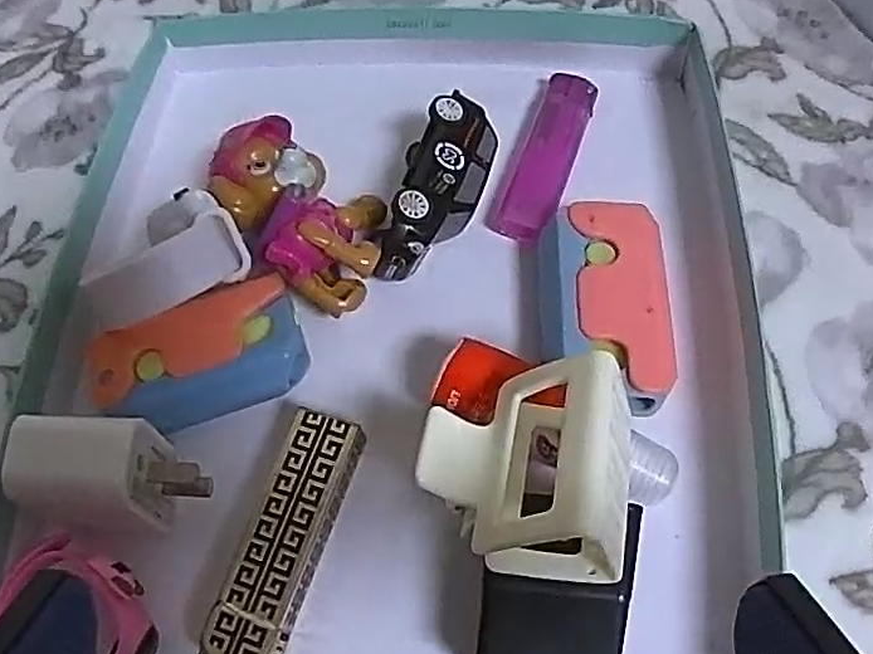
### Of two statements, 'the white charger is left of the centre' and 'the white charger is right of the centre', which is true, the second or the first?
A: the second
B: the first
B

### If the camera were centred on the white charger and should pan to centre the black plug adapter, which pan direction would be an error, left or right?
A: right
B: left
B

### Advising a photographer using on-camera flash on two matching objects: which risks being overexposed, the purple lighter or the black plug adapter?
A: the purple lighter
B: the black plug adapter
B

